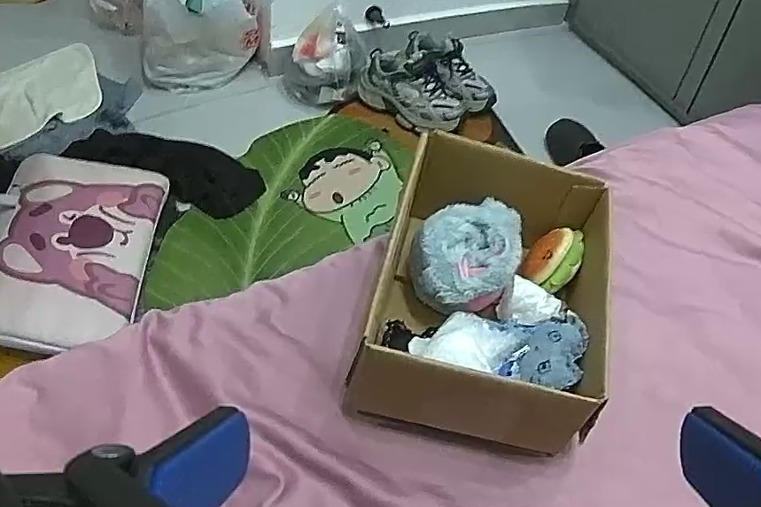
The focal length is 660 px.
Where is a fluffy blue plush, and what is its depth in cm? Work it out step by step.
Position in the image: (466, 250)
Opposite edges: (462, 203), (469, 309)
Span in pixels = √((469 − 462)² + (309 − 203)²) = 106 px
Physical span ≈ 8.0 cm
Depth = focal length × physical span ÷ span in pixels = 660 × 8.0 ÷ 106 = 49.8 cm
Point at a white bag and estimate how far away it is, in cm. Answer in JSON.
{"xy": [200, 14], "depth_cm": 118.1}
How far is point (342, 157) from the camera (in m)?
1.270
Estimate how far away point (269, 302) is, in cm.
48.0
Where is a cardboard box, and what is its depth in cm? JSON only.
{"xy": [397, 386], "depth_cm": 39.9}
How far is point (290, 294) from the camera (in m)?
0.488
